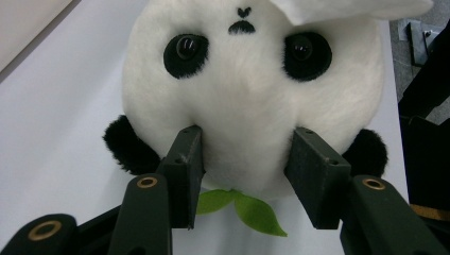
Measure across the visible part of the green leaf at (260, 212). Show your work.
Physical size ≈ 1.8 cm
Endpoints: (253, 228), (265, 203)
Apparent size = √((265 - 253)² + (228 - 203)²) = 28 px
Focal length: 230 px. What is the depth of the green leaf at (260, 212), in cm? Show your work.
Distance from the camera = focal length × physical size / apparent size = 230 × 1.8 / 28 = 14.8 cm
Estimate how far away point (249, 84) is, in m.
0.10
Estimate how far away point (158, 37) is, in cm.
9.5
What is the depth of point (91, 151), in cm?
17.5
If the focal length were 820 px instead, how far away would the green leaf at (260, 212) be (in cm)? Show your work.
Distance from the camera = focal length × physical size / apparent size = 820 × 1.8 / 28 = 52.7 cm
